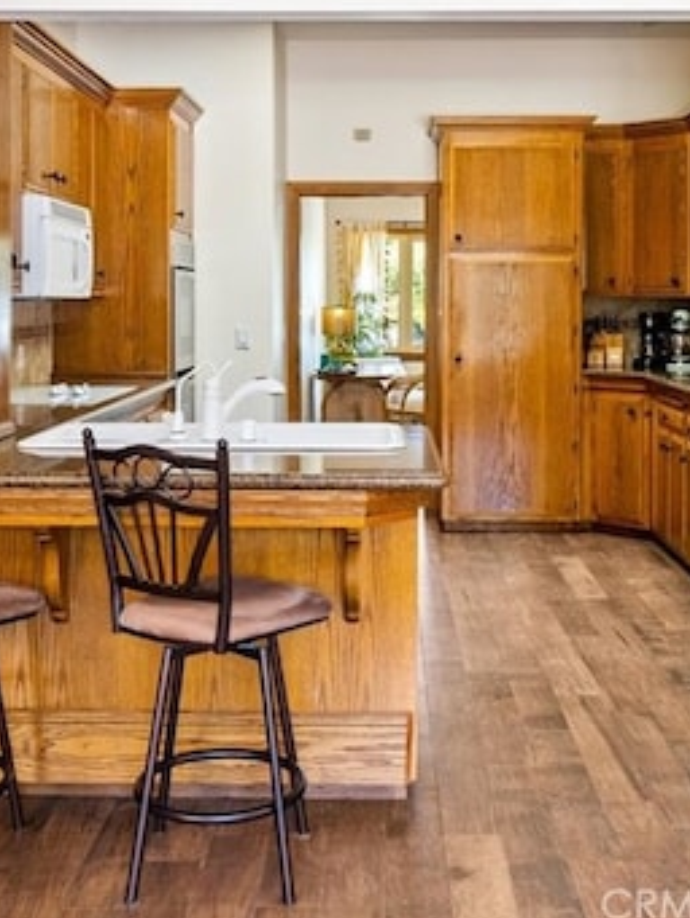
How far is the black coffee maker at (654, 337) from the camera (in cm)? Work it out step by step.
Opposite edges: (656, 309), (651, 372)
Real size: about 37.3 cm
Size in pixels = sqrt((656 - 651)^2 + (372 - 309)^2) = 63 px
Focal length: about 1170 px
Distance = focal length * real size / size in pixels = 1170 * 37.3 / 63 = 692.7 cm
